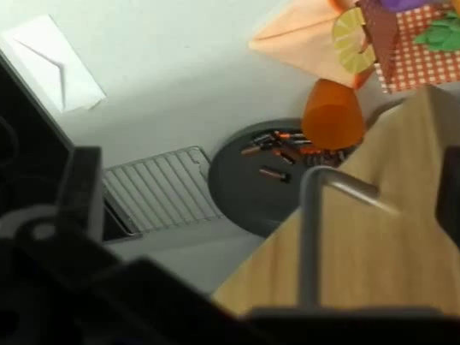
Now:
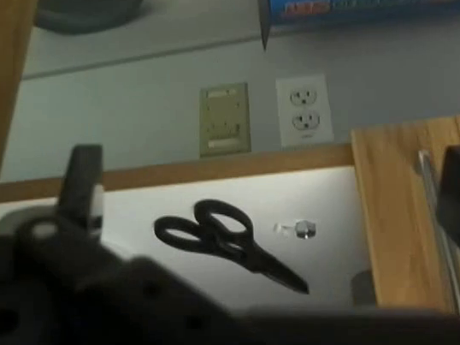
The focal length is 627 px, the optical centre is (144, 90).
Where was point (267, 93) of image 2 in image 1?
out of view
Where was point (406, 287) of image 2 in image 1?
out of view
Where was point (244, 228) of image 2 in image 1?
out of view
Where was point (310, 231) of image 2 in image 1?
out of view
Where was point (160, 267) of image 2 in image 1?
on the gripper
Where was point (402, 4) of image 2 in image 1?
out of view
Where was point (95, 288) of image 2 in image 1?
on the gripper
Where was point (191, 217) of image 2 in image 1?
out of view
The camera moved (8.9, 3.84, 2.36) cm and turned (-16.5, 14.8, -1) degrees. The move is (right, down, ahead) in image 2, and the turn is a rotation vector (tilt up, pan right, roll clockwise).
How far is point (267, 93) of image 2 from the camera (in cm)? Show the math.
Match in image 1: out of view, so can't triangulate
Estimated depth ≈ 88.8 cm
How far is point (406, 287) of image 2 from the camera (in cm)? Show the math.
Match in image 1: out of view, so can't triangulate
Estimated depth ≈ 34.3 cm
